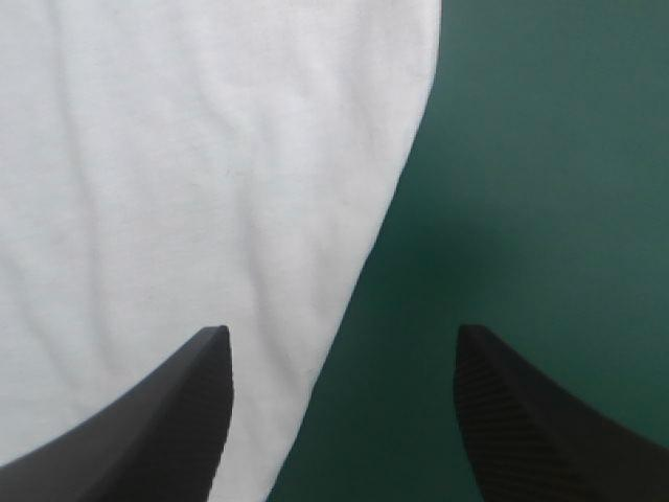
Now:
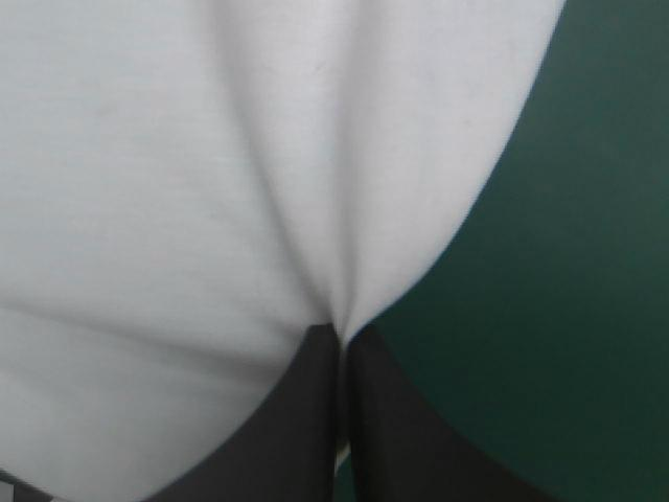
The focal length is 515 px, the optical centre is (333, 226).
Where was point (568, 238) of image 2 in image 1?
out of view
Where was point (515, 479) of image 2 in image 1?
on the gripper
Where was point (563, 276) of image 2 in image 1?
out of view
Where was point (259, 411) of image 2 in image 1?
on the gripper
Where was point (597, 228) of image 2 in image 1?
out of view
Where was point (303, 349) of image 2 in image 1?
on the gripper
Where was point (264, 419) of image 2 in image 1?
on the gripper
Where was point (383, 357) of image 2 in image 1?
on the gripper
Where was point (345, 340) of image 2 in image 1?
on the gripper
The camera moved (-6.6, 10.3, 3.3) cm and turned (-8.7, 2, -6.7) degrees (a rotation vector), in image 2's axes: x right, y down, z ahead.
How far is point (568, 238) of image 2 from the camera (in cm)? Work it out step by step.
Same point in image 1: out of view, so can't triangulate
Depth: about 19.0 cm
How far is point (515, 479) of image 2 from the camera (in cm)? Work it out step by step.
Same point in image 1: it moves with the camera, so can't triangulate
Depth: about 6.4 cm
